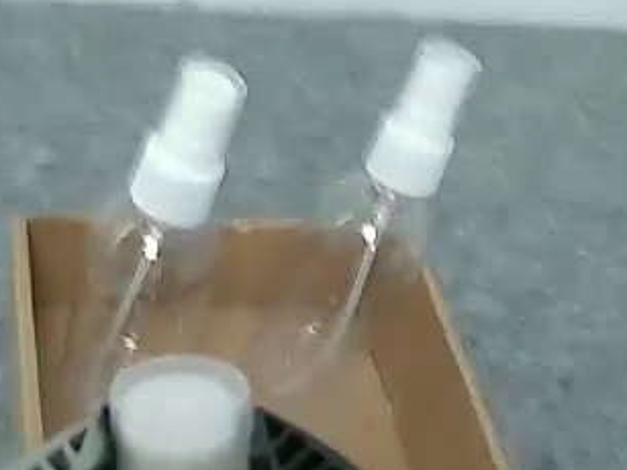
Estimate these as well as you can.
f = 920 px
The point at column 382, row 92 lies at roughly 53.0 cm from the camera.
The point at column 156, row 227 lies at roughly 26.8 cm from the camera.
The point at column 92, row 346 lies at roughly 34.5 cm from the camera.
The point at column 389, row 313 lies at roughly 39.6 cm from the camera.
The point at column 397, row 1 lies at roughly 59.4 cm from the camera.
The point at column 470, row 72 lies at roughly 28.8 cm from the camera.
